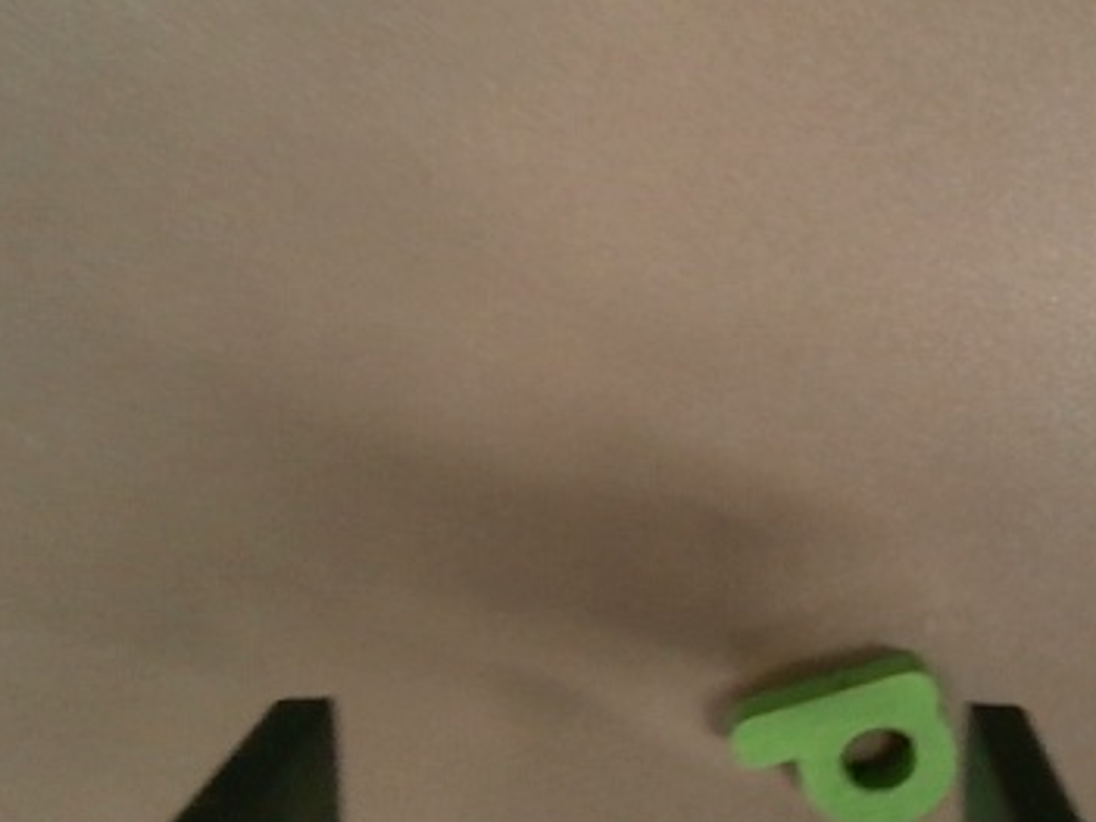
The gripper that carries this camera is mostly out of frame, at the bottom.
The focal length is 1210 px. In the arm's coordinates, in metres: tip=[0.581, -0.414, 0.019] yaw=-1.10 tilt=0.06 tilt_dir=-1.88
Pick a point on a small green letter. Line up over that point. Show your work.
Small green letter: at (800, 726)
Where the gripper would land: (651, 707)
Offset right in the picture ≈ 0.022 m
Offset up in the picture ≈ 0.000 m
Picture right, in the arm's axes = (cos(yaw), sin(yaw)) = (cos(-1.10), sin(-1.10)) = (0.454, -0.891)
Picture up, in the arm's axes = (-sin(yaw), cos(yaw)) = (0.891, 0.454)
Move = offset right · picture right + offset up · picture up = 0.022 · (0.454, -0.891) + 0.000 · (0.891, 0.454) = (0.010, -0.020) m
Goal = tip + move = (0.581, -0.414) + (0.010, -0.020) = (0.591, -0.434) m
Distance to move = √(0.010² + (-0.020)²) = 0.022 m
Already lined up (within 0.02 m)? 0.022 ≥ 0.02, so no
